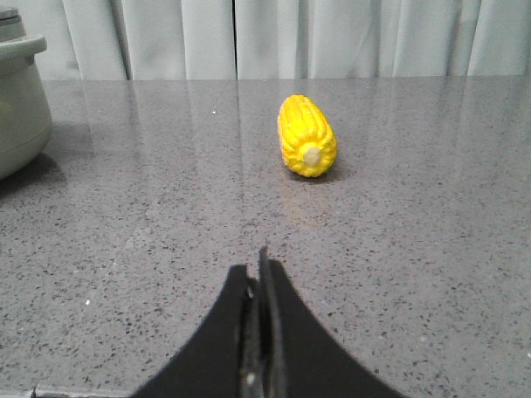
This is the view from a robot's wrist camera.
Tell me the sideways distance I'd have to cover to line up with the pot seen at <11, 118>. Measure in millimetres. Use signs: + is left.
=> +203
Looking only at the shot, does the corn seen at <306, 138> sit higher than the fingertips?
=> yes
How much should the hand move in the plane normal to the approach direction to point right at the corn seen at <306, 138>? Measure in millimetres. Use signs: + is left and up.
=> -43, -23
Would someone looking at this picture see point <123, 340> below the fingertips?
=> yes
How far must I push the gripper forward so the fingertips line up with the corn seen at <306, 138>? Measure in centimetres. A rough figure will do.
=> 25
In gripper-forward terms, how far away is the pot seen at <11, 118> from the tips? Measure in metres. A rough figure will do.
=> 0.26
